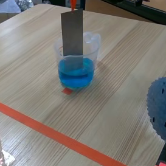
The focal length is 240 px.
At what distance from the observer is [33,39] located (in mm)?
701

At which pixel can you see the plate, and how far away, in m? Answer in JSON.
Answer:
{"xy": [72, 33], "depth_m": 0.450}

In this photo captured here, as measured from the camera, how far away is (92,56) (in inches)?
18.87

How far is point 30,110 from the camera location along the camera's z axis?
45.9 centimetres

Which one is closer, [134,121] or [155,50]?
[134,121]

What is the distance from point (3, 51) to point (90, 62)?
0.28 m

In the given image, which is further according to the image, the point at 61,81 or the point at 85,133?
the point at 61,81

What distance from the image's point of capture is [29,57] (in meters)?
0.62

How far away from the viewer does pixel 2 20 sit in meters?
2.28

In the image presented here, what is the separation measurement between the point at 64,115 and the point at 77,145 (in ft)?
0.24

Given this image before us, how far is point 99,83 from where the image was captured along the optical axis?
0.54m

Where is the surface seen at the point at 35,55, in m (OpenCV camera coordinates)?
(-0.126, -0.074, 0.626)

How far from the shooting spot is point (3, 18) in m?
2.27

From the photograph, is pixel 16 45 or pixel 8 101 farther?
pixel 16 45

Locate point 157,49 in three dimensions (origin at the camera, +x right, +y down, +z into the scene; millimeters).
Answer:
(189, -86, 660)

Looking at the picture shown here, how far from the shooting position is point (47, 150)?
38.5 cm

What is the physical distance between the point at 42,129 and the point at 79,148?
76 millimetres

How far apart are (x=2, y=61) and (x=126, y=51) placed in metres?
0.32
